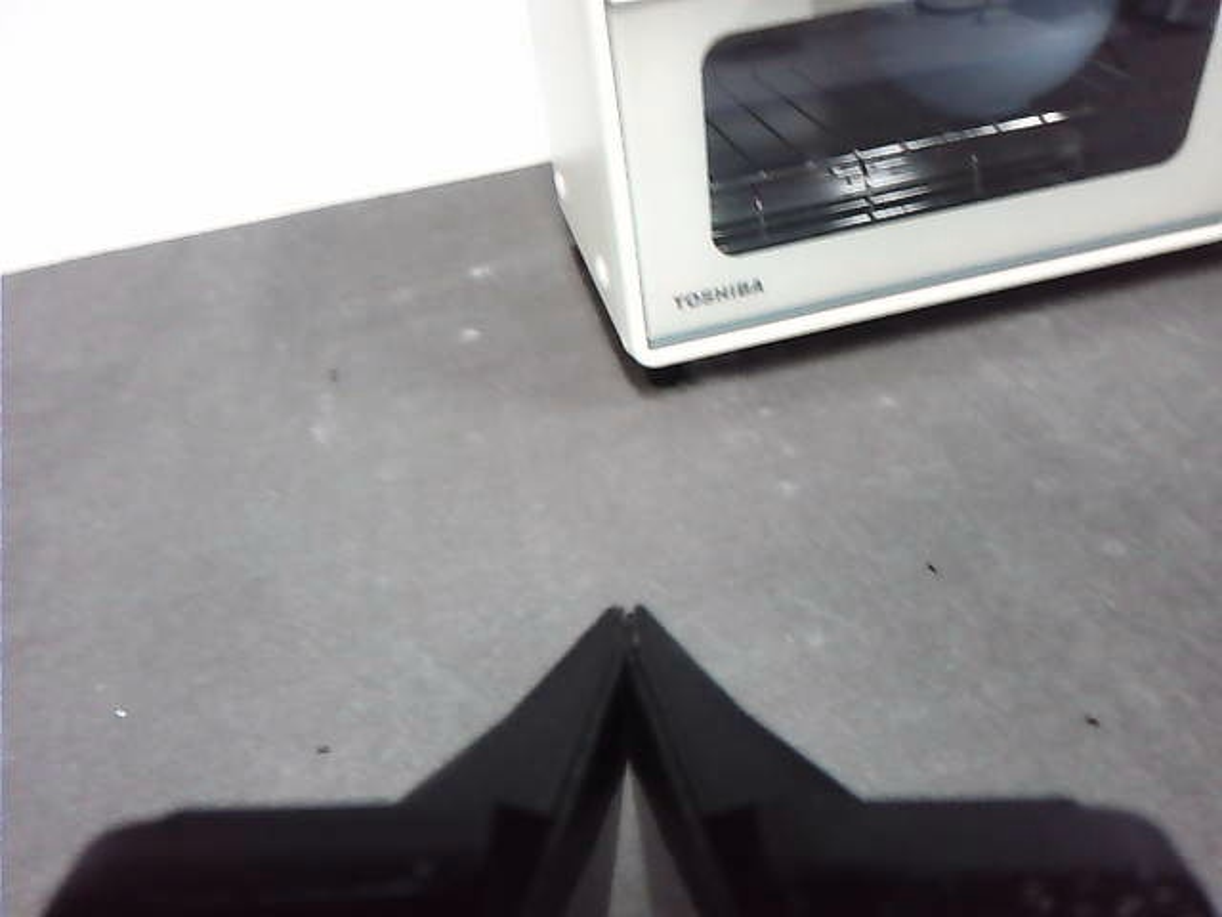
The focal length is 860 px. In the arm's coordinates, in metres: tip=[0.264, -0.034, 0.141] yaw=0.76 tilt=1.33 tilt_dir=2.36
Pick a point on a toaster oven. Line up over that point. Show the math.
Toaster oven: pixel (783, 167)
Going straight down, the gripper lands: below the image
Offset right in the image ≈ 0.065 m
Offset up in the image ≈ 0.272 m
Image right, in the arm's axes = (cos(yaw), sin(yaw)) = (cos(0.76), sin(0.76)) = (0.725, 0.689)
Image up, in the arm's axes = (-sin(yaw), cos(yaw)) = (-0.689, 0.725)
Move = offset right · image right + offset up · image up = 0.065 · (0.725, 0.689) + 0.272 · (-0.689, 0.725) = (-0.140, 0.242) m
New position = tip + move = (0.264, -0.034) + (-0.140, 0.242) = (0.124, 0.208) m
Distance to move = √((-0.140)² + 0.242²) = 0.280 m
Lined up to begin with (within 0.02 m)? 0.280 ≥ 0.02, so no
